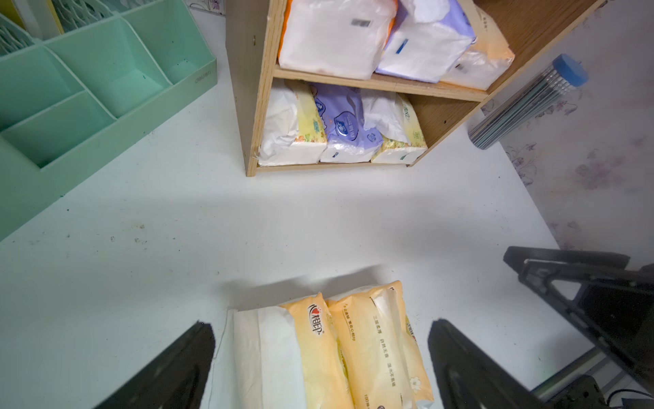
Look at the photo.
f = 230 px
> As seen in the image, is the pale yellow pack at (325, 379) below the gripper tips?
Yes.
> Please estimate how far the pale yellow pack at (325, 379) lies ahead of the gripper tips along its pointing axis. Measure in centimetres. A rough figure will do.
6 cm.
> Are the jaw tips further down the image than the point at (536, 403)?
No.
